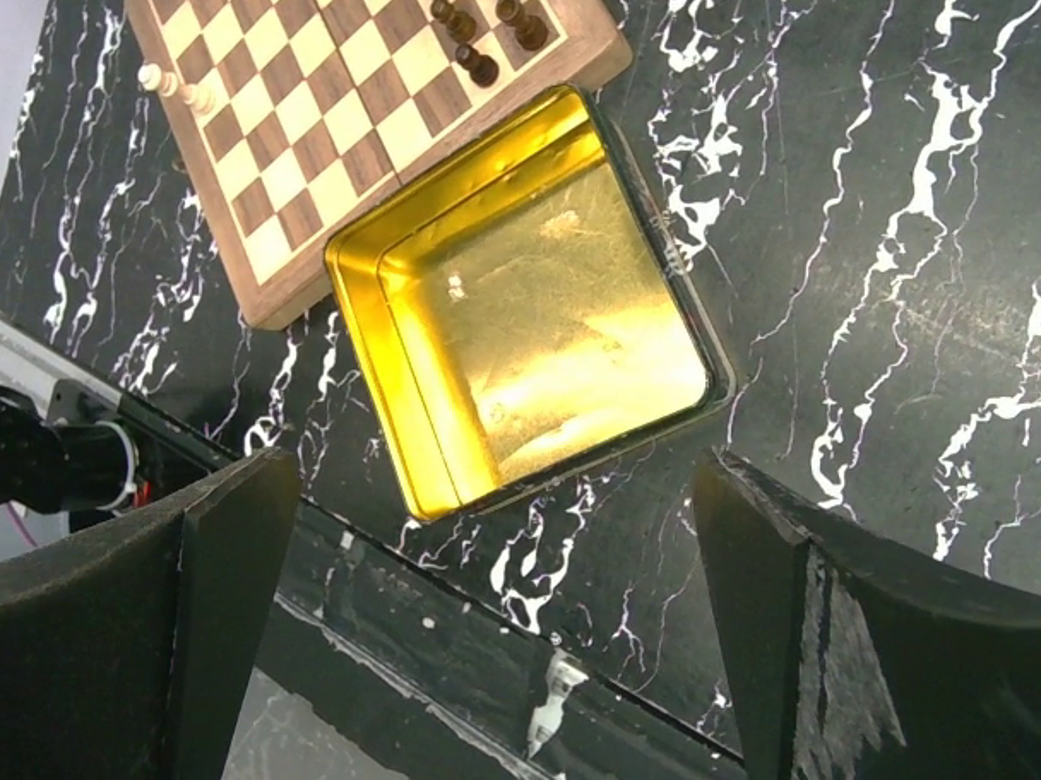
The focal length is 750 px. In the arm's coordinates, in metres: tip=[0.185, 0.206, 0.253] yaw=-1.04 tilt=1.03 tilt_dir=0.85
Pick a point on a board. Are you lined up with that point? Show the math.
Board: pixel (307, 36)
Going straight down, the gripper lands at: (740, 445)
Gap right in the image ≈ -0.250 m
Gap up in the image ≈ 0.256 m
Image right, in the arm's axes = (cos(yaw), sin(yaw)) = (cos(-1.04), sin(-1.04)) = (0.506, -0.862)
Image up, in the arm's axes = (-sin(yaw), cos(yaw)) = (0.862, 0.506)
Move = gap right * image right + gap up * image up = -0.250 * (0.506, -0.862) + 0.256 * (0.862, 0.506) = (0.094, 0.345) m
Target = tip + move = (0.185, 0.206) + (0.094, 0.345) = (0.279, 0.551) m
Length of the move = sqrt(0.094^2 + 0.345^2) = 0.358 m
Lined up (within 0.02 m)? 0.358 >= 0.02, so no
